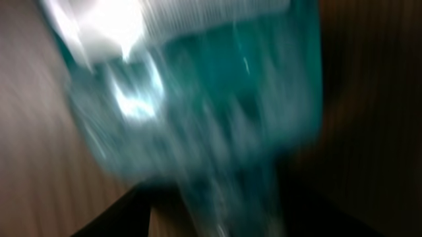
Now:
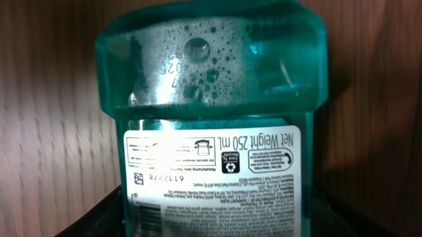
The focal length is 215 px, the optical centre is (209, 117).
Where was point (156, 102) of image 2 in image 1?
out of view
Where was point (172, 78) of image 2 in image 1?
out of view
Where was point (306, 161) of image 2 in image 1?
moved
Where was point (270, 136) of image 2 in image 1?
out of view
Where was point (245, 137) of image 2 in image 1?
out of view
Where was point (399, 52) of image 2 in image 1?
out of view
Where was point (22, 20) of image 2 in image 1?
out of view
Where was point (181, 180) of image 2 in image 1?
out of view
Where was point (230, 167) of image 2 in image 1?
out of view
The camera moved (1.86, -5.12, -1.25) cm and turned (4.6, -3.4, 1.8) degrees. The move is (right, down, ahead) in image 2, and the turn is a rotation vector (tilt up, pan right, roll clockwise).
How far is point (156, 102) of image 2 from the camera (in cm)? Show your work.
Same point in image 1: out of view, so can't triangulate
Depth: about 6.1 cm
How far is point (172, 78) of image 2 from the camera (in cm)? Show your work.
Same point in image 1: out of view, so can't triangulate
Depth: about 6.0 cm
